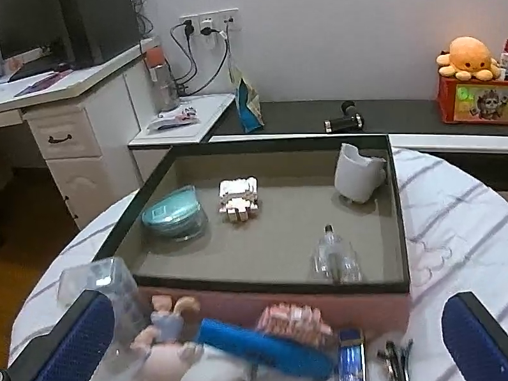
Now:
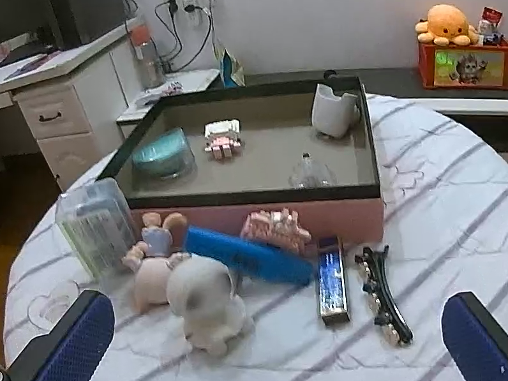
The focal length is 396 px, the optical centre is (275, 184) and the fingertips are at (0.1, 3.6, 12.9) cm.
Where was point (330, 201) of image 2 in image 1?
[354, 297]
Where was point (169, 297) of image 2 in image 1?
out of view
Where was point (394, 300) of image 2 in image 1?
out of view
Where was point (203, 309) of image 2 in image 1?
out of view
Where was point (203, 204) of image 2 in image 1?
[218, 290]
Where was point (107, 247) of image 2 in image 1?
[114, 325]
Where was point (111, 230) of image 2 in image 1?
[118, 313]
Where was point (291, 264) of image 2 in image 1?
[311, 361]
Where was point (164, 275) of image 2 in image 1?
[176, 367]
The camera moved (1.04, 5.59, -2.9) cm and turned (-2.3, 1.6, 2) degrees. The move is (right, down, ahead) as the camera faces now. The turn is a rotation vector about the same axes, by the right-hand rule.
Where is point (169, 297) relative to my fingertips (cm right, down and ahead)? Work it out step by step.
Same point in image 1: out of view, so can't triangulate
Depth by eye ≈ 25.1 cm
Right of the camera ≈ -7.1 cm
Down from the camera ≈ 7.6 cm
From the fingertips = (right, down, depth) − fingertips = (-7.1, 7.6, 25.1) − (0.1, 3.6, 12.9) = (-7.2, 4.0, 12.2) cm
Between the fingers? no
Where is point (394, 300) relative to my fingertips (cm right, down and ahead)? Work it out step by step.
Same point in image 1: out of view, so can't triangulate
Depth by eye ≈ 27.8 cm
Right of the camera ≈ 8.9 cm
Down from the camera ≈ 8.7 cm
From the fingertips = (right, down, depth) − fingertips = (8.9, 8.7, 27.8) − (0.1, 3.6, 12.9) = (8.8, 5.1, 14.9) cm
Between the fingers? no
